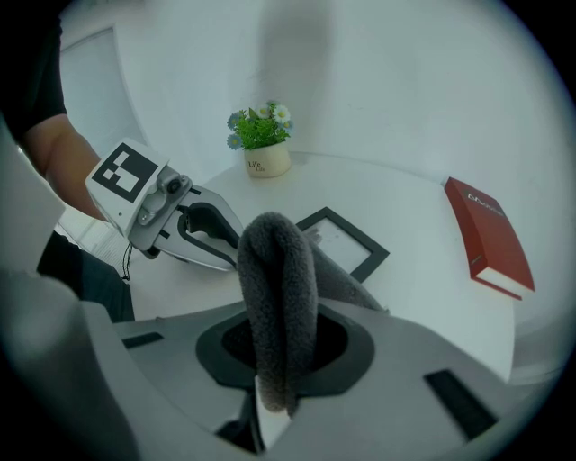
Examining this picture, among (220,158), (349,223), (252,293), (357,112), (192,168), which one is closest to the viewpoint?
(252,293)

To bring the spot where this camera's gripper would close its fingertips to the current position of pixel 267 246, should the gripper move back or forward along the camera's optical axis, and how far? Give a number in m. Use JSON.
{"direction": "back", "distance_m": 0.039}

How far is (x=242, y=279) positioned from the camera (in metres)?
0.065

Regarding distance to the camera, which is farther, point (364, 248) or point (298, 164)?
point (298, 164)

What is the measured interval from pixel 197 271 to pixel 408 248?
0.308 m

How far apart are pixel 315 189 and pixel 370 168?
0.175 metres

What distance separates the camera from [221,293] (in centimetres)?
15.3

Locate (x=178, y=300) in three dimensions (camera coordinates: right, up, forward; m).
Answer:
(-0.159, -0.104, 0.151)

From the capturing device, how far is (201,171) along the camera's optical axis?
0.726 m

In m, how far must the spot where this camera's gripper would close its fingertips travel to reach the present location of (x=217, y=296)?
0.100

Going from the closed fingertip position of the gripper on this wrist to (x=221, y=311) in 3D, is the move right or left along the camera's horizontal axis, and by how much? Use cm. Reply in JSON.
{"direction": "left", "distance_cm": 3.0}

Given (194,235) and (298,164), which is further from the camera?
(298,164)

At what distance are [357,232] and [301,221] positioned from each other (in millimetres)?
81

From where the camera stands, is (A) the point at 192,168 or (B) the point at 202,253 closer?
(B) the point at 202,253

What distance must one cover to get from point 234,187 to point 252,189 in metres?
0.070

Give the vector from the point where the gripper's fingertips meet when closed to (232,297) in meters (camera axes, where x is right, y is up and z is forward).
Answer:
(-0.061, -0.030, 0.041)

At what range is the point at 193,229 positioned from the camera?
201mm

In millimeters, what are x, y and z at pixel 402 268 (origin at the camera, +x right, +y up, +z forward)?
(141, -50, 135)

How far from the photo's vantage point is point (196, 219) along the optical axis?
0.179m

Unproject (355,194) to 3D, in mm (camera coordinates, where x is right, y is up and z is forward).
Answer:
(129, 64, 241)

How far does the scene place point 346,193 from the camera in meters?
0.249

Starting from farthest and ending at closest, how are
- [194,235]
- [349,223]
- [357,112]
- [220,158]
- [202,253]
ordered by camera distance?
1. [220,158]
2. [357,112]
3. [194,235]
4. [349,223]
5. [202,253]

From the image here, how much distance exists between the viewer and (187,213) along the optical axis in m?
0.151

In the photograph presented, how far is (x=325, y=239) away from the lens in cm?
17.5

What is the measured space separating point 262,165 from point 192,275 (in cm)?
28.9

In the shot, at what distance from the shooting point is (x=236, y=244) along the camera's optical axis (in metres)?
0.179

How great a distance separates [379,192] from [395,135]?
17.9cm
